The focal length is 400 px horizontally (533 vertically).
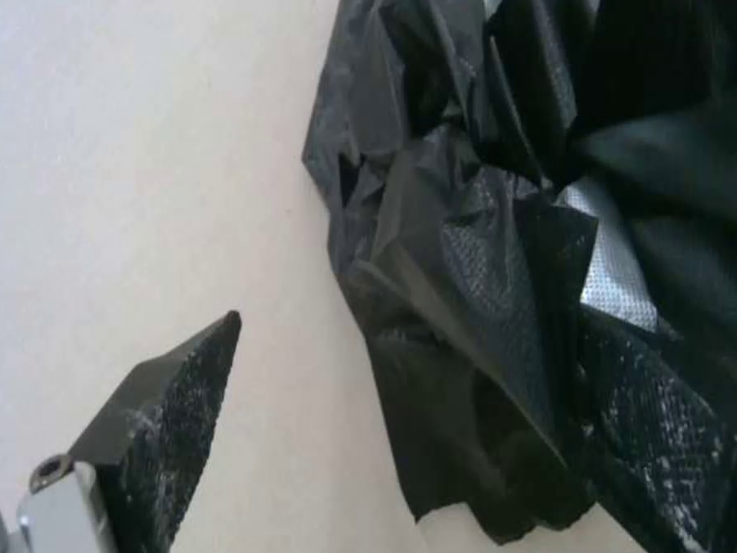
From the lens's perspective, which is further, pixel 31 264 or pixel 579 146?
pixel 31 264

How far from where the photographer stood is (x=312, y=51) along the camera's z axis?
26.1cm

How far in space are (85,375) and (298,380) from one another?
13.5 centimetres

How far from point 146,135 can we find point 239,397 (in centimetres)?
13.8

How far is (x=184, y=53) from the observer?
9.54 inches

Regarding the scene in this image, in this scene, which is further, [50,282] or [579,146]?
[50,282]

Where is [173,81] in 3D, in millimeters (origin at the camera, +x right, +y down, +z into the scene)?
(-118, -89, 243)

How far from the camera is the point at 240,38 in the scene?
249mm

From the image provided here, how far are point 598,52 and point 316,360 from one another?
206 millimetres

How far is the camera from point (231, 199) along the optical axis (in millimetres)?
256

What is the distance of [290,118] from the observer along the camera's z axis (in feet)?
0.848

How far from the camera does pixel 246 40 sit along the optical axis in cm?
25.0

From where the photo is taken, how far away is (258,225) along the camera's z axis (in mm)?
260

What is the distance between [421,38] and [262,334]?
0.171m

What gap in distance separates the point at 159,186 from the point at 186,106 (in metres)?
0.041

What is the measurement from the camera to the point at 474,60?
16.1 cm

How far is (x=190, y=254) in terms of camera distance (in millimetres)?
255

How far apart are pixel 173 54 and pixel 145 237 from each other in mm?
86

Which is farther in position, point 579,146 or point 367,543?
point 367,543

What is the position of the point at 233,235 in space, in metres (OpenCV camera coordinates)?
(-0.087, -0.020, 0.259)

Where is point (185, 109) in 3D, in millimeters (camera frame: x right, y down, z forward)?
(-113, -77, 245)
